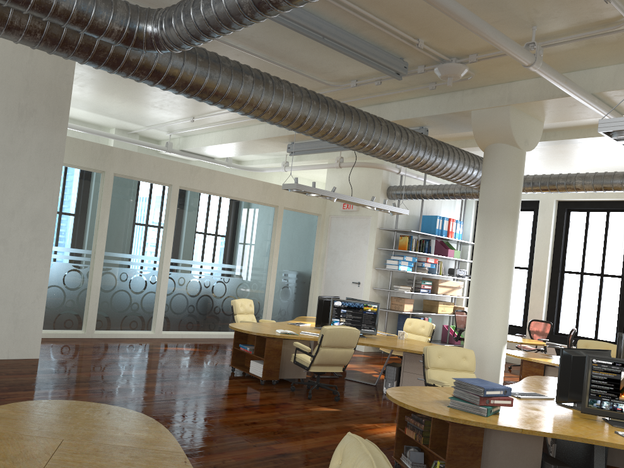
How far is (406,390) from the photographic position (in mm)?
5379

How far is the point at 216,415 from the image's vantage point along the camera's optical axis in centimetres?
608

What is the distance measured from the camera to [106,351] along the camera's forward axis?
338 inches

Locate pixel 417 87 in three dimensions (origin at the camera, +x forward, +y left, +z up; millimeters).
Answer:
(8239, -1435, 2043)

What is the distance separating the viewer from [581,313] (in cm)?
1977

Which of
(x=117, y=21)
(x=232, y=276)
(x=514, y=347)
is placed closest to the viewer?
(x=117, y=21)

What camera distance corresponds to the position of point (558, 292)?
47.0 ft

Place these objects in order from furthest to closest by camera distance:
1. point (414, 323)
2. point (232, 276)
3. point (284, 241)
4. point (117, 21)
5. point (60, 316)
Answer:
point (284, 241) > point (232, 276) > point (414, 323) > point (60, 316) > point (117, 21)

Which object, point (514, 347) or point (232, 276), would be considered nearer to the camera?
point (232, 276)

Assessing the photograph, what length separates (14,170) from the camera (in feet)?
23.0

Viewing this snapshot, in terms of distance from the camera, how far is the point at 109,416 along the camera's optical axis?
124 inches

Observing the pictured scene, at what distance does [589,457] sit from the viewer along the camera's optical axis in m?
6.35

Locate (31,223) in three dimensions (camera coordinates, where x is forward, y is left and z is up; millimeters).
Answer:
(7226, 3863, 147)

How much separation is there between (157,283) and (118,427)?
785cm

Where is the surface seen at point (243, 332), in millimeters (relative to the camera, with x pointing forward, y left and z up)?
(8667, 1067, -1539)

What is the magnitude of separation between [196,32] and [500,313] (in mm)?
5777

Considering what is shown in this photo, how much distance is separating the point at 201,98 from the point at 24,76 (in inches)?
127

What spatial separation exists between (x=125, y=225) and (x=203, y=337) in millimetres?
2963

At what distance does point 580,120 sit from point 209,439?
24.6 ft

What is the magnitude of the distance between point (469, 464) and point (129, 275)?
724cm

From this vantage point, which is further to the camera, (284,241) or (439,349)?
(284,241)

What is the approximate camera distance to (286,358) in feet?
27.3

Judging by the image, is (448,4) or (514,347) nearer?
(448,4)
